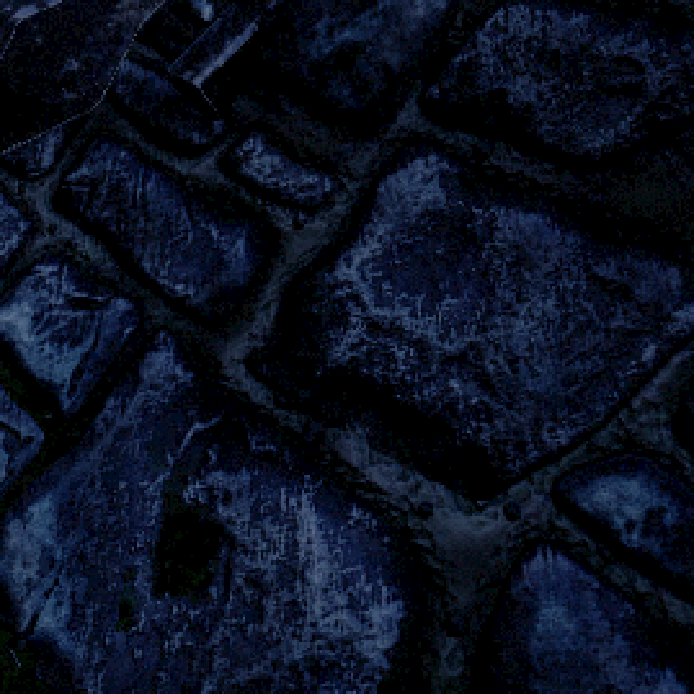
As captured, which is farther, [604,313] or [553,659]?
[604,313]

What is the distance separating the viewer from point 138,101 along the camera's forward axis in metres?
2.18

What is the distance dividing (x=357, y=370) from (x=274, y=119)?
0.69 m

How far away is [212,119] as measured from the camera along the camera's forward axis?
2008 millimetres

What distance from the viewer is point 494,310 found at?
4.91 feet

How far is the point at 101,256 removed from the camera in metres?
2.03

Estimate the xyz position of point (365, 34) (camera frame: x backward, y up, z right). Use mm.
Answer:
(-1791, 716, 42)

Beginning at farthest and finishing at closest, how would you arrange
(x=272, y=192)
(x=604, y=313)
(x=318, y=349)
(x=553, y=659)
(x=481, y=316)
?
(x=272, y=192) > (x=318, y=349) > (x=481, y=316) > (x=604, y=313) > (x=553, y=659)

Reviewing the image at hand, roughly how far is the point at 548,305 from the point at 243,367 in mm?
623

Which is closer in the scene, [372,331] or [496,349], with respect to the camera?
[496,349]

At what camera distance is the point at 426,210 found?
1.63 meters

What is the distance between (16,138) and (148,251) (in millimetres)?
426

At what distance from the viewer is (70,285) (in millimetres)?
2030

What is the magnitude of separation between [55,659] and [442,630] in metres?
0.72

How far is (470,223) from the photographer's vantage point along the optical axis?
1574 millimetres

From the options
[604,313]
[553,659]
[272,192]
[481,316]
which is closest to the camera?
[553,659]

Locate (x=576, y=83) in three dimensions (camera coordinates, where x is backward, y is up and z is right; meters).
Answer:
(-1.49, 0.49, 0.42)

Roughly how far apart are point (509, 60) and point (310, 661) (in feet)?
3.71

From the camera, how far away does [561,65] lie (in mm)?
1509

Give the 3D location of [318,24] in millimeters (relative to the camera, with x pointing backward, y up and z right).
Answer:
(-1877, 779, -67)

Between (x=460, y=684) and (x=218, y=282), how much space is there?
36.0 inches

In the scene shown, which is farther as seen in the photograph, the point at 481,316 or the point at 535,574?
the point at 481,316

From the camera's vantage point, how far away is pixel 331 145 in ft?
5.90
